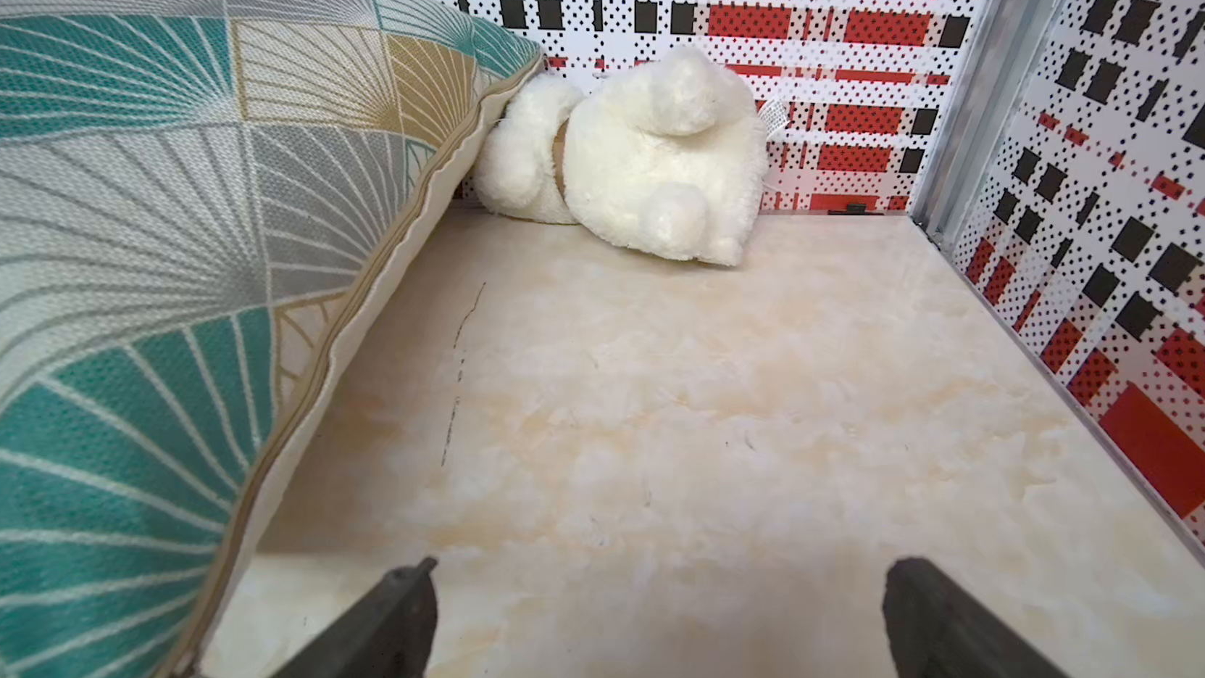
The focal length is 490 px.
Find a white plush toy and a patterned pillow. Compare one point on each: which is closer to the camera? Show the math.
White plush toy: at (643, 160), depth ≈ 33.4 cm
Patterned pillow: at (217, 133), depth ≈ 17.2 cm
Compare the depths: 17.2 < 33.4
Closer: patterned pillow
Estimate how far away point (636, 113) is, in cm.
32.1
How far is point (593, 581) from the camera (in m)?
0.20
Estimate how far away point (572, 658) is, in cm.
18.2
